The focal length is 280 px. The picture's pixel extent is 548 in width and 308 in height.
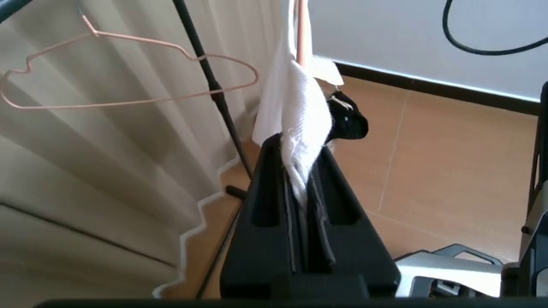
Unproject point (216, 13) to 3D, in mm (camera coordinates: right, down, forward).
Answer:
(-202, -515, 1018)

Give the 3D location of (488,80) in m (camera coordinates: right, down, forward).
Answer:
(1.200, -0.402, 1.526)

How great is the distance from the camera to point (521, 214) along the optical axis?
1.252m

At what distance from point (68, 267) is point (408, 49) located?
5.834 feet

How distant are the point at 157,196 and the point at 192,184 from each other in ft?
0.776

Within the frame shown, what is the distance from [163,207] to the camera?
3.535 ft

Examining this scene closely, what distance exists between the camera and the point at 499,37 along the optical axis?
4.356 feet

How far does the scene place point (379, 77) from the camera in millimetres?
1760

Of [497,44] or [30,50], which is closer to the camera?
[30,50]

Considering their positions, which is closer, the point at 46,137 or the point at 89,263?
the point at 46,137

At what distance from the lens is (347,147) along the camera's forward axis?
1.586m

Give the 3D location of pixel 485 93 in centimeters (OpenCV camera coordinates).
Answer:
(121.9, -34.1, 156.9)

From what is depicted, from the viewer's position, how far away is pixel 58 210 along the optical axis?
2.137 ft

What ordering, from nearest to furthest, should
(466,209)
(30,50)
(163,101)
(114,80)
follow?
(30,50)
(114,80)
(163,101)
(466,209)

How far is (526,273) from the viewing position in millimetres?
387

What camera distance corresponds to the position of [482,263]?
935 millimetres

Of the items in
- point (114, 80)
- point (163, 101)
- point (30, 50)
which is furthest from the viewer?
point (163, 101)

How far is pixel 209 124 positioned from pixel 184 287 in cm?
74.4

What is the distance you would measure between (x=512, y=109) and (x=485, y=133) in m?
0.247

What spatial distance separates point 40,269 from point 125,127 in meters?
0.407

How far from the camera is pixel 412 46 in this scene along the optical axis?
1.533 m

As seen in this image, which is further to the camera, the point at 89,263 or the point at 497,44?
the point at 497,44

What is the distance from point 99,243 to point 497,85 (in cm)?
199.9
